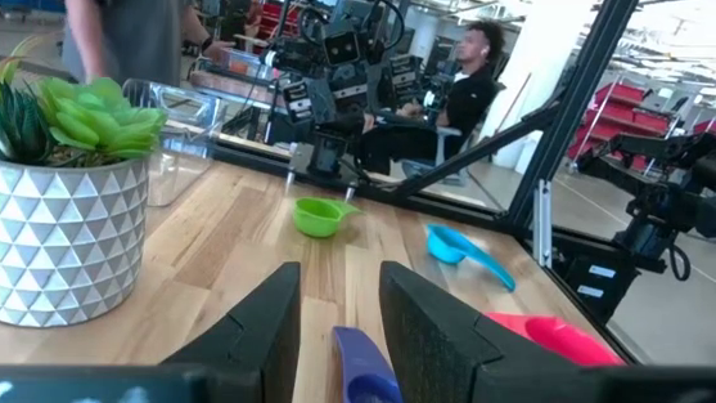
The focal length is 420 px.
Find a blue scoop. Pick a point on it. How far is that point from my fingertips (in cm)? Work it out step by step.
Where the fingertips would meet: pixel (346, 282), depth ~ 11.0 cm
Blue scoop: pixel (451, 246), depth ~ 56.7 cm
Ahead = object depth - fingertip depth = 56.7 - 11.0 = 45.7 cm
Right of the fingertips ~ 18.7 cm
Down from the fingertips ~ 3.1 cm
Distance = sqrt(ahead**2 + right**2 + down**2) = sqrt(45.7**2 + 18.7**2 + 3.1**2) = 49.5 cm
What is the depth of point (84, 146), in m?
0.265
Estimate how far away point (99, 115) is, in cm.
27.4
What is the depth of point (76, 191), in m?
0.268
